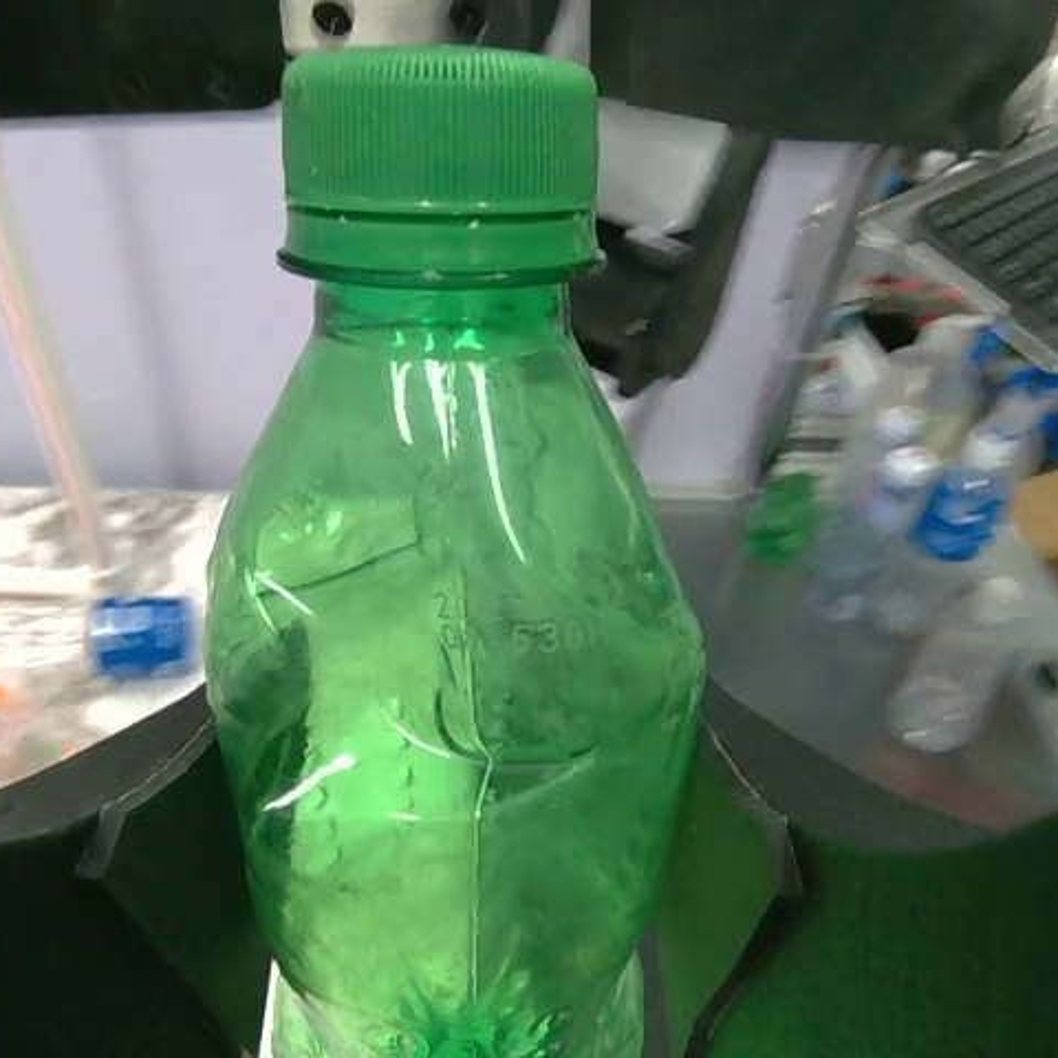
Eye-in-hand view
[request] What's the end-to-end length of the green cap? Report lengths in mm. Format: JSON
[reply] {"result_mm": 28}
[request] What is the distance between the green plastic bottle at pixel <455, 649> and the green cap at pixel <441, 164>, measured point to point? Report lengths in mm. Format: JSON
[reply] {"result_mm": 42}
